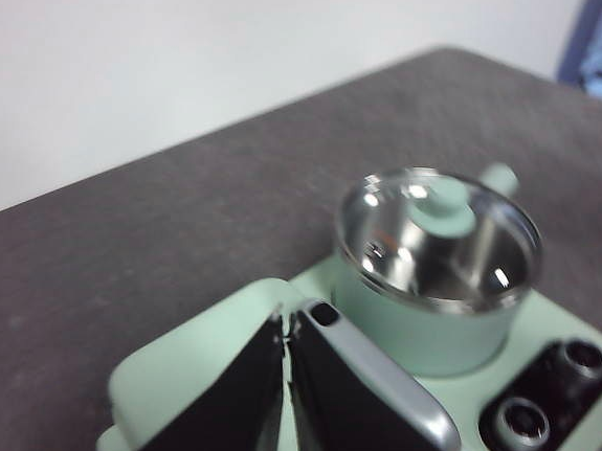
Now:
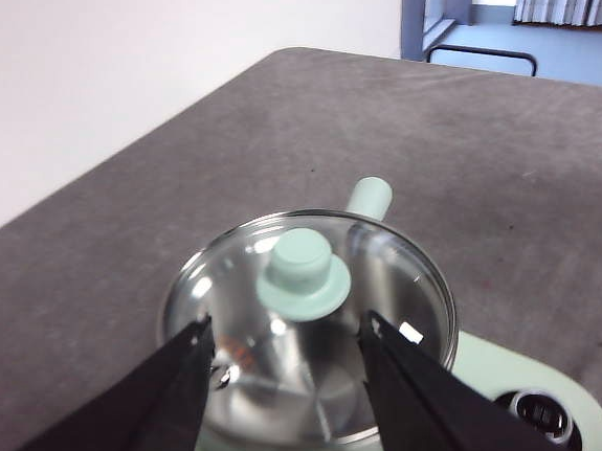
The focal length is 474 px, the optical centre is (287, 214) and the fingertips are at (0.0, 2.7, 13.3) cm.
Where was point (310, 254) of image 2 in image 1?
[454, 195]
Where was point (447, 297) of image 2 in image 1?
[540, 255]
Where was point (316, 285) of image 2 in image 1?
[452, 216]
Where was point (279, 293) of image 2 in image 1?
[423, 215]
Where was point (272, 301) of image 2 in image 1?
[418, 218]
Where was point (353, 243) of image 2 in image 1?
[478, 205]
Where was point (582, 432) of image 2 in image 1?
out of view
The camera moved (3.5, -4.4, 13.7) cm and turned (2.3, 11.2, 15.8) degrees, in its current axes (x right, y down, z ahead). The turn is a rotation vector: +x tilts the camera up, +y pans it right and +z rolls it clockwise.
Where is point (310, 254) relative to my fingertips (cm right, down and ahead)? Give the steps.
Same point in image 1: (454, 195)
Lens distortion: small
Without the rotation = (454, 195) rotated by (-2.3, -11.2, -15.8) degrees = (348, 184)
Shift in y = 184 - 254 = -70 px
Pixels from centre = 184 - 214 = -30 px
Depth = (focal length * move down - pixels from centre * move ahead) / shift = (474 * (-4.4) - (-30) * 13.7) / (-70) = (-2085.6 - (-411)) / (-70) = -1674.6 / (-70) = 23.9 cm
Right of the camera = (x - centre x) * depth / focal length = (310 - 287) * 23.9 / 474 = 1.2 cm
Down from the camera = (y - centre y) * depth / focal length = (254 - 214) * 23.9 / 474 = 2.0 cm
Offset = (right, down, depth) - fingertips = (1.2, 2.0, 23.9) - (0.0, 2.7, 13.3) = (1.2, -0.7, 10.6) cm
Is that point where the fingertips would close? no
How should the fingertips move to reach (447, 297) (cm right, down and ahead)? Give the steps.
Same point in image 1: (540, 255)
Lens distortion: small
Without the rotation = (540, 255) rotated by (-2.3, -11.2, -15.8) degrees = (436, 217)
Shift in y = 217 - 297 = -80 px
Pixels from centre = 217 - 214 = 3 px
Depth = (focal length * move down - pixels from centre * move ahead) / shift = (474 * (-4.4) - 3 * 13.7) / (-80) = (-2085.6 - 41.1) / (-80) = -2126.7 / (-80) = 26.6 cm
Right of the camera = (x - centre x) * depth / focal length = (447 - 287) * 26.6 / 474 = 9.0 cm
Down from the camera = (y - centre y) * depth / focal length = (297 - 214) * 26.6 / 474 = 4.7 cm
Offset = (right, down, depth) - fingertips = (9.0, 4.7, 26.6) - (0.0, 2.7, 13.3) = (9.0, 2.0, 13.3) cm
Is that point where the fingertips would close? no
